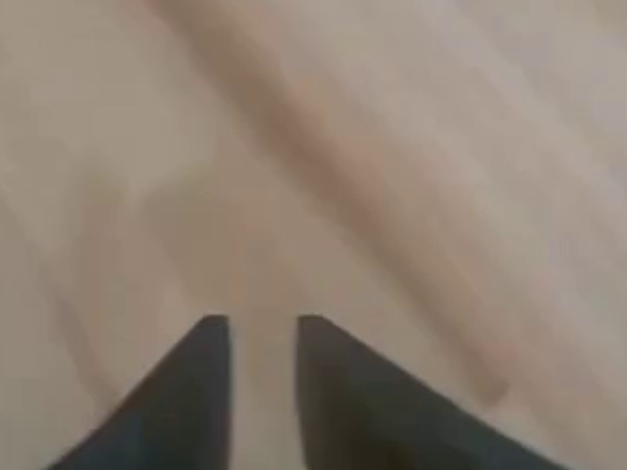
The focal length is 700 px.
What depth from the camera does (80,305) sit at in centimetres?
28.5

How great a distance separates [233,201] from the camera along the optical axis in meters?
0.316

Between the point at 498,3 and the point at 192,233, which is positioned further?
the point at 498,3

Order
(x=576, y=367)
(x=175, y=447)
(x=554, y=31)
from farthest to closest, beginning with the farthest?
(x=554, y=31) → (x=576, y=367) → (x=175, y=447)

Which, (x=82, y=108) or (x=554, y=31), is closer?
(x=82, y=108)

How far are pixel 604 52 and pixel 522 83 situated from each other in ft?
0.170

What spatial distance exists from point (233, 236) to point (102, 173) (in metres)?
0.067

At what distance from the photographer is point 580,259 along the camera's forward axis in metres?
0.334

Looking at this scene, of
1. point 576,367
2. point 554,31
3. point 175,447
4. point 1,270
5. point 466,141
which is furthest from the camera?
point 554,31

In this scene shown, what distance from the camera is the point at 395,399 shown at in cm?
7.9

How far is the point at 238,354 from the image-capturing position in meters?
0.289

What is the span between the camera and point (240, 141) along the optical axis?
329 millimetres

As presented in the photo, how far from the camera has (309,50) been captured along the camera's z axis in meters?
0.358

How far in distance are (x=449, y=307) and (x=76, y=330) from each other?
0.521ft

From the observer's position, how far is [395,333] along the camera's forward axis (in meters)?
0.304

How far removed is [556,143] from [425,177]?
0.070 m

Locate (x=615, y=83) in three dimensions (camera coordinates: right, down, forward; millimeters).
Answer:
(151, -78, 380)

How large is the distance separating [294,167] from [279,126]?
2.3 cm

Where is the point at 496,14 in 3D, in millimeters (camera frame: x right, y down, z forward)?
(96, -118, 387)

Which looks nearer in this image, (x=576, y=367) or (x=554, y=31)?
(x=576, y=367)

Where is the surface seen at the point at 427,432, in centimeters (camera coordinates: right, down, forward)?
(1.1, 1.9, 7.1)

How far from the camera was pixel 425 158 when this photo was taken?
1.124 feet

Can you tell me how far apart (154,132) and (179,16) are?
72mm
